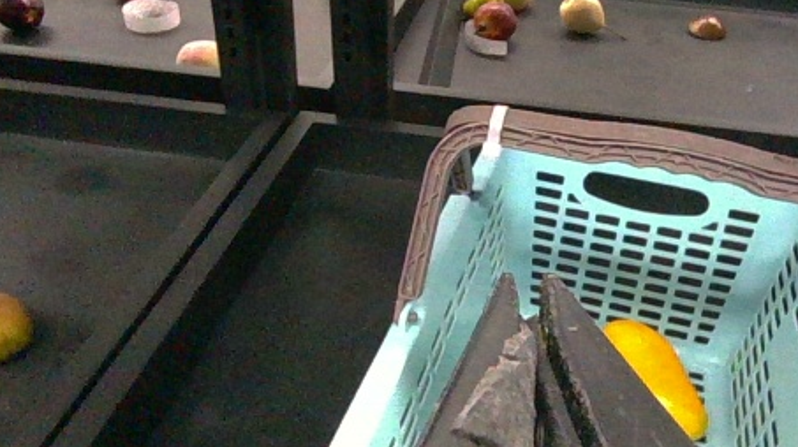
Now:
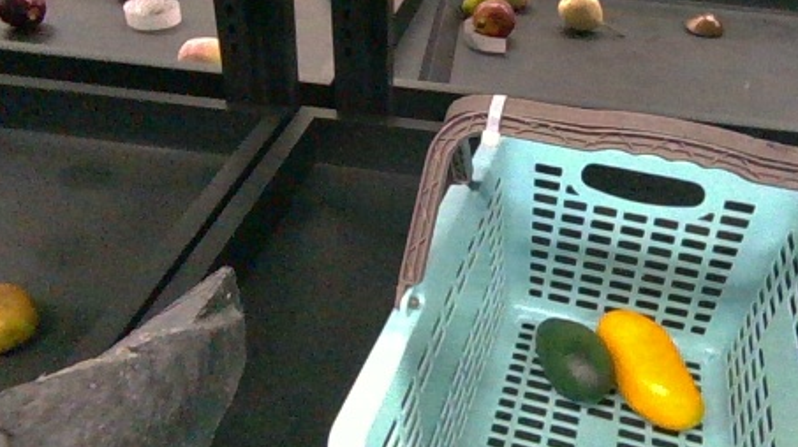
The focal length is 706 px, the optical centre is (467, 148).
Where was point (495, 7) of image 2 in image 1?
[496, 10]
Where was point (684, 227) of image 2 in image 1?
[687, 237]
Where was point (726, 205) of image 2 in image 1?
[730, 214]
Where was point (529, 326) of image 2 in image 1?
hidden
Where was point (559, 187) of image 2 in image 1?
[561, 195]
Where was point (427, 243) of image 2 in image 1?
[426, 256]
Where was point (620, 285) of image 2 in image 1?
[623, 295]
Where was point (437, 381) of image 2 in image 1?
[437, 395]
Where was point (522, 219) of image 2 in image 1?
[523, 227]
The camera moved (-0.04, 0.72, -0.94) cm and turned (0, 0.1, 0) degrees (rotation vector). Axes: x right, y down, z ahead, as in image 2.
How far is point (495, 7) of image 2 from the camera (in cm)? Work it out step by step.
Match in image 1: (496, 10)
Lens distortion: small
Without the rotation = (496, 10) rotated by (0, -0.1, 0) degrees = (495, 10)
Shift in y = 10 - 7 = 3 px, too small to triangulate
Depth by eye ~ 132.5 cm
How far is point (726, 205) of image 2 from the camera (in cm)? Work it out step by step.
Match in image 1: (730, 214)
Lens distortion: small
Without the rotation = (730, 214) rotated by (0, -0.1, 0) degrees = (729, 214)
Shift in y = 214 - 205 = 9 px, too small to triangulate
Depth by eye ~ 61.1 cm
